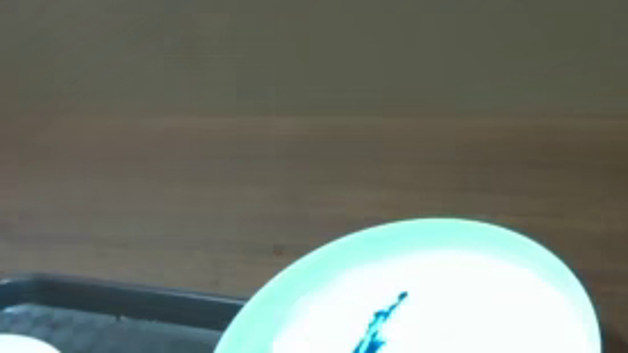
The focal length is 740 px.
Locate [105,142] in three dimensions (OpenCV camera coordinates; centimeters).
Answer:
(-19.8, -3.5, 76.6)

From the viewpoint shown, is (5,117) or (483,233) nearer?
(483,233)

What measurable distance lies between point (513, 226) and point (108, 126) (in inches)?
19.24

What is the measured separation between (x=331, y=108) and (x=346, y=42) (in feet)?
0.235

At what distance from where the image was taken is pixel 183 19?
73.3cm

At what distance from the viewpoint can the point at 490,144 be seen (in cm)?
58.7

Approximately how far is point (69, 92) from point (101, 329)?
0.442 m

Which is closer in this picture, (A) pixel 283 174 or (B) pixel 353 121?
(A) pixel 283 174

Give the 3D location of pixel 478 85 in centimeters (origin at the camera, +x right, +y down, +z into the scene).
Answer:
(14.4, -7.9, 62.6)

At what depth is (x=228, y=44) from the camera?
0.724 meters

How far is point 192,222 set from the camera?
0.576m

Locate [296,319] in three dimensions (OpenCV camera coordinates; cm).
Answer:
(-0.7, 7.3, 39.4)

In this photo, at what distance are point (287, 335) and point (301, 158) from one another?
266 mm

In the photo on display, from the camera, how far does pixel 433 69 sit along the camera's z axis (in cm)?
63.8

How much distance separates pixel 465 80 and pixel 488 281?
29.2 centimetres

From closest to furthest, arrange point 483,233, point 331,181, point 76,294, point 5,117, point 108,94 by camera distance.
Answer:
point 483,233, point 76,294, point 331,181, point 108,94, point 5,117

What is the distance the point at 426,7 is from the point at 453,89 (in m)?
0.077

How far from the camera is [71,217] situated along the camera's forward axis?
630 mm

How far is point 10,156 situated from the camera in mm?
786

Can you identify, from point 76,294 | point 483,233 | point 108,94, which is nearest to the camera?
point 483,233

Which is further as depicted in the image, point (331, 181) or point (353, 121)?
point (353, 121)

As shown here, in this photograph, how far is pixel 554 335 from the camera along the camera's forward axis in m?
0.329

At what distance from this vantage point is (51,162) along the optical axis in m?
0.751
